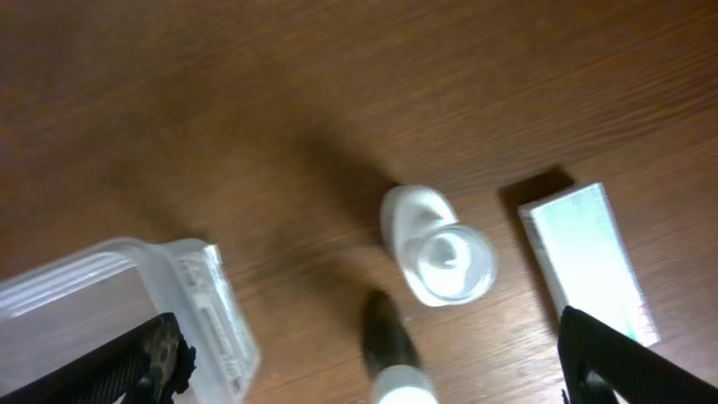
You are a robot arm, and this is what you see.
To grasp the container at pixel (85, 297), the jaws have to slide left.
The axial distance from the jaws to the container at pixel (85, 297) is 14 centimeters.
